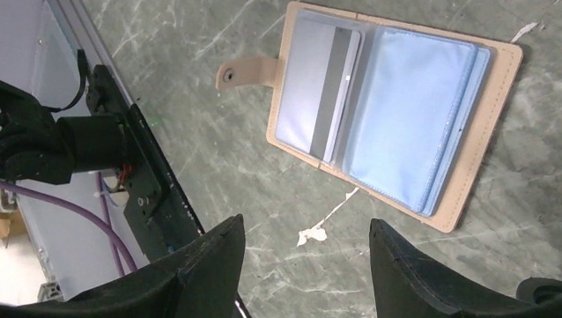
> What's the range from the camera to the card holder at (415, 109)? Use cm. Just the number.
21
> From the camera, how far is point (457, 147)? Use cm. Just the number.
19
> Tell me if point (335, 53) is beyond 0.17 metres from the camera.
Yes.
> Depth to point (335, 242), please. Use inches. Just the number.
11
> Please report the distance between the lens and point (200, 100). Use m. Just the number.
0.37
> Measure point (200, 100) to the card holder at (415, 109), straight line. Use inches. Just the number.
9
